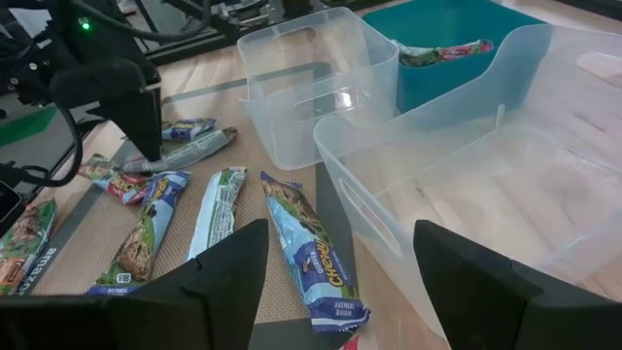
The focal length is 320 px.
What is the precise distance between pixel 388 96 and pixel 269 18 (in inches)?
19.03

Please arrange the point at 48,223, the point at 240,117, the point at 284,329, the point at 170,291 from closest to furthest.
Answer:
the point at 170,291
the point at 284,329
the point at 48,223
the point at 240,117

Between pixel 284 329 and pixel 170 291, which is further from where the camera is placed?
pixel 284 329

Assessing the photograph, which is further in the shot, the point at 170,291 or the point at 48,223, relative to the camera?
the point at 48,223

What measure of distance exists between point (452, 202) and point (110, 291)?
0.836 feet

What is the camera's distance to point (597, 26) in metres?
0.381

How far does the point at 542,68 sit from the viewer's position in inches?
10.15

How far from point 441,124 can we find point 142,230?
25.9 cm

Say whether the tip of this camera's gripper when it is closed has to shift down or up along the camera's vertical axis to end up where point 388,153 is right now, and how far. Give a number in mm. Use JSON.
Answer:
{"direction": "up", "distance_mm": 39}

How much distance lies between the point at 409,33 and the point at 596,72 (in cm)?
23.0

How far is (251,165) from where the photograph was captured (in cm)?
32.3

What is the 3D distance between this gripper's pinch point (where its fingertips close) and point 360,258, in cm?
11.3

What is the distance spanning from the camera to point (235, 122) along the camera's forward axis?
0.402m

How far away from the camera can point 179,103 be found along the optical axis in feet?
1.613

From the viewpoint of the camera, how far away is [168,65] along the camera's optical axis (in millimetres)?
660

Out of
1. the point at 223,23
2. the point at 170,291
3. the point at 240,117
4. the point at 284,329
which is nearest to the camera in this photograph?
the point at 170,291

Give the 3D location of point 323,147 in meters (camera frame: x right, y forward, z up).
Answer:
(0.006, 0.184, 0.017)

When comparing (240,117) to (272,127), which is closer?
(272,127)

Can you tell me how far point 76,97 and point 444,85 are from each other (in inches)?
11.66

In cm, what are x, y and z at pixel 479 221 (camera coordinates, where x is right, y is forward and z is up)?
(11.4, 21.4, -3.0)

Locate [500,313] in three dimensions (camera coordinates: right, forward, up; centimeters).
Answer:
(3.9, 6.5, -2.8)

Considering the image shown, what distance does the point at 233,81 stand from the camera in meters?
0.509

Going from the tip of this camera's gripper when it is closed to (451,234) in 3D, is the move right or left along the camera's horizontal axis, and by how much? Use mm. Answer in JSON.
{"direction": "right", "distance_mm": 30}

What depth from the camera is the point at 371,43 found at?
32.4 cm

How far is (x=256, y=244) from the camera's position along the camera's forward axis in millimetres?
88

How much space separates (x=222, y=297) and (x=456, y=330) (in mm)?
60

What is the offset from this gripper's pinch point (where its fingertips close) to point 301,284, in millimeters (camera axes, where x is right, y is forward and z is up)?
(-16, 75, -44)
